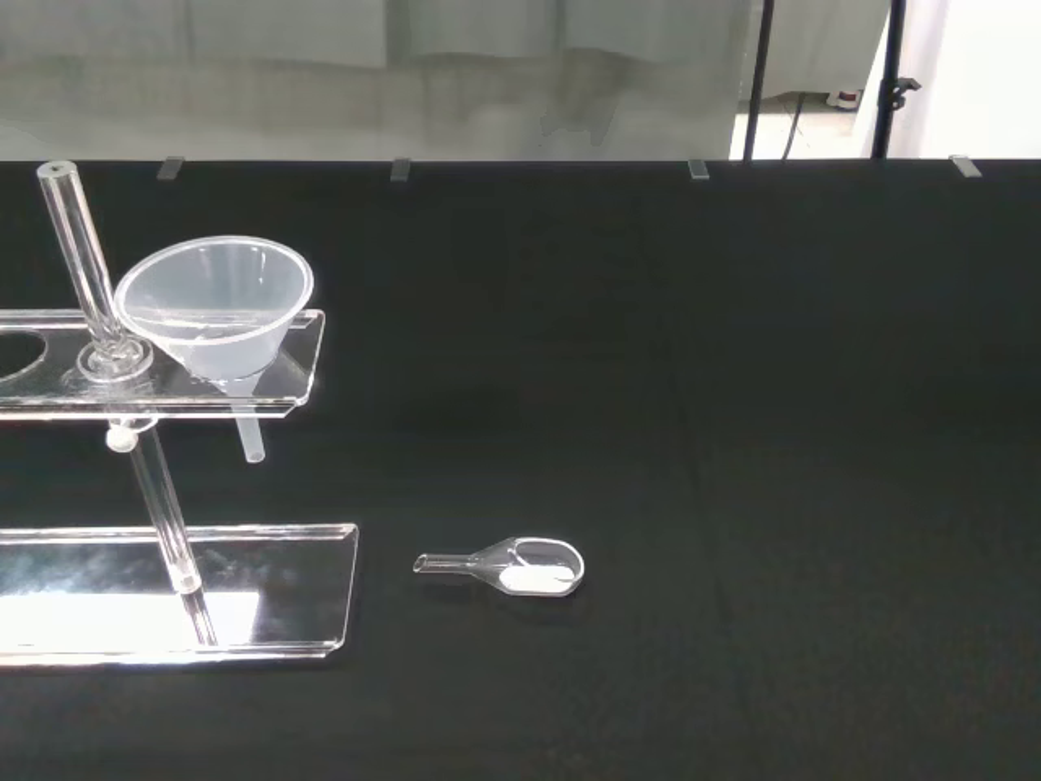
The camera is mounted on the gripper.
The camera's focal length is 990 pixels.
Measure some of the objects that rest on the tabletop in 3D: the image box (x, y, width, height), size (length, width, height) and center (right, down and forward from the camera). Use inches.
clear glass flask: [413, 537, 171, 60]; [4.1, 1.1, 0.8]; [-0.5, 4.4, 24.3] in

